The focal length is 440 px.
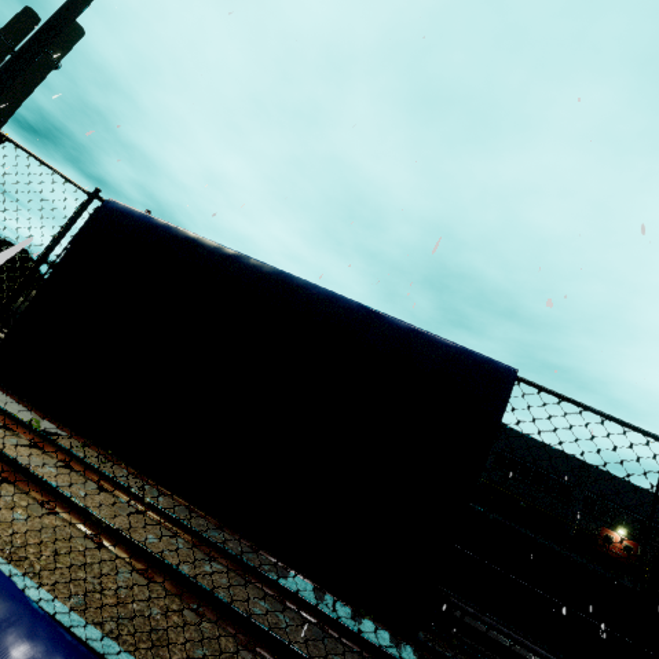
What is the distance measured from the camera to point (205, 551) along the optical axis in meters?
6.37

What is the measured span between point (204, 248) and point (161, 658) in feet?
11.0

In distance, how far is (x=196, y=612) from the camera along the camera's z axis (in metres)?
4.23

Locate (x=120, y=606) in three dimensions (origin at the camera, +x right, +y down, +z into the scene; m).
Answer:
(-1.85, 2.41, 3.79)

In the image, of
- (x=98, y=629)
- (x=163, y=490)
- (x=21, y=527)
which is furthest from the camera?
(x=163, y=490)

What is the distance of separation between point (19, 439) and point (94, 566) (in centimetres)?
401

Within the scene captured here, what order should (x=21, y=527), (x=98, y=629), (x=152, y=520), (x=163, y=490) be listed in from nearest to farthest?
(x=98, y=629) < (x=21, y=527) < (x=152, y=520) < (x=163, y=490)

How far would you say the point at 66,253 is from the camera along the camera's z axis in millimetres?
3882

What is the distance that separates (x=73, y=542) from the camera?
171 inches

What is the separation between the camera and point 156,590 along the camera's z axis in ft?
14.1

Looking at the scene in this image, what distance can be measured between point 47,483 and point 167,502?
154 inches

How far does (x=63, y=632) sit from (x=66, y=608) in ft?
3.89

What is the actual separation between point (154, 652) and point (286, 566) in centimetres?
511

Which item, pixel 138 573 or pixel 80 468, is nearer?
pixel 138 573

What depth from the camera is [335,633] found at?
19.8 ft

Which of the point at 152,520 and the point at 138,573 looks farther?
the point at 152,520

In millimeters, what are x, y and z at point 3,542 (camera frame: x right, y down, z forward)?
(-2943, 1910, 3797)

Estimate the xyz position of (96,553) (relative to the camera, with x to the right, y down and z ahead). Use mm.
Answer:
(-2382, 2272, 4371)

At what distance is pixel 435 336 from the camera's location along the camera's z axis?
3495 mm

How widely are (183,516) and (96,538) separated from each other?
3.91 metres

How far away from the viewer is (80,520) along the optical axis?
4.75 meters

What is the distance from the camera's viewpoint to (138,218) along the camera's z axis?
4.01 m

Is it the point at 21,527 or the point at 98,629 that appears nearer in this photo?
the point at 98,629
